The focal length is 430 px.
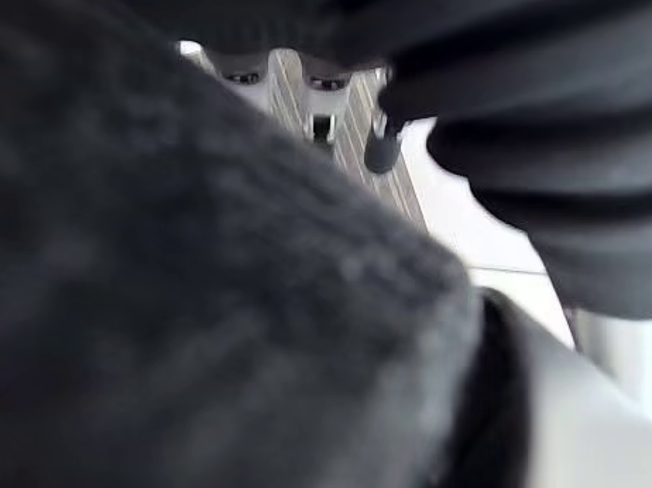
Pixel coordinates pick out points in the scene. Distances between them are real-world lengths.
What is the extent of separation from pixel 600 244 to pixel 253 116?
0.06 metres

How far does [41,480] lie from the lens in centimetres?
4.4

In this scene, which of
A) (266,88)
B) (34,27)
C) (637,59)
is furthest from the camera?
(266,88)

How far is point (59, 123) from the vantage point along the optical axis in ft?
0.19

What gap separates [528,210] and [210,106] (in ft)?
0.18

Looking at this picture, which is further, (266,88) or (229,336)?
(266,88)

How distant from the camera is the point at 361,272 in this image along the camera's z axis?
0.220 ft

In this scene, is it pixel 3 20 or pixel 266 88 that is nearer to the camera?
pixel 3 20

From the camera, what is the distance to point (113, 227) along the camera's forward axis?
56 millimetres

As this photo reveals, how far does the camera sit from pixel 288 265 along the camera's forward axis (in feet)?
0.20

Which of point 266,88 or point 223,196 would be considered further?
point 266,88

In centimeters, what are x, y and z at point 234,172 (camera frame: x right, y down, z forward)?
(-1.4, -1.1, 6.7)

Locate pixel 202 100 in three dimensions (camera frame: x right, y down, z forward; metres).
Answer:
(-0.020, -0.023, 0.070)

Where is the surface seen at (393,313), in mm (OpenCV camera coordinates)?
(10, 10, 64)

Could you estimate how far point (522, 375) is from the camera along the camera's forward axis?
62mm

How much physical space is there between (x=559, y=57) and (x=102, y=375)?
60 mm

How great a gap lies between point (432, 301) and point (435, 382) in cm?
1.3

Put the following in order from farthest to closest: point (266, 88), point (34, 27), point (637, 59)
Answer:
point (266, 88)
point (34, 27)
point (637, 59)

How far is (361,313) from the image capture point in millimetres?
62

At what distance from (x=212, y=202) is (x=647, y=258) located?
6.1 centimetres

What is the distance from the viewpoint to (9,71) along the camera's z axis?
5.8cm

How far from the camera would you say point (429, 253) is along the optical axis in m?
0.07

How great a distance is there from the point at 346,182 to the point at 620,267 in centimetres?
4.5
